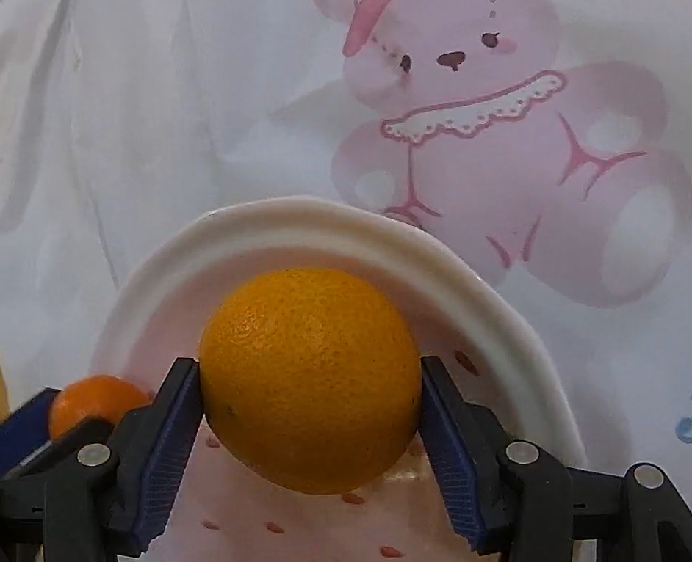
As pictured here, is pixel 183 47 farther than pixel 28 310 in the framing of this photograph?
No

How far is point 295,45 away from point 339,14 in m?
0.021

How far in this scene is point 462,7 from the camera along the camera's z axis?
0.398 feet

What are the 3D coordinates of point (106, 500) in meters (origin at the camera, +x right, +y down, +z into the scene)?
(-0.042, 0.040, 0.066)

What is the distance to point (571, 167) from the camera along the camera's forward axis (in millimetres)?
108

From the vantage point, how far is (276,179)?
0.153 m

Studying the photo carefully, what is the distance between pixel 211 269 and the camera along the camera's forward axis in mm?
154

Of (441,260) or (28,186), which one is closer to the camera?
(441,260)

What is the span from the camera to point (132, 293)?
16.5 cm

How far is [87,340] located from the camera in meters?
0.196

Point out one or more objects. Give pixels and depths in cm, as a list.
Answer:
- pink bunny (478, 86): 12.1 cm
- larger yellow-orange orange (310, 400): 9.5 cm

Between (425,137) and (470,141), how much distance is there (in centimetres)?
1.4

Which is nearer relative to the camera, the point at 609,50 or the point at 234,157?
the point at 609,50

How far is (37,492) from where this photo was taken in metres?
0.064

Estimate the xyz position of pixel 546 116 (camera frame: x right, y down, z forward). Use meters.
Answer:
(0.057, -0.044, 0.111)

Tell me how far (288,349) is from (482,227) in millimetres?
63

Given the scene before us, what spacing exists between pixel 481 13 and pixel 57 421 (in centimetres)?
20.3

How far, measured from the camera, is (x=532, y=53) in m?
0.112
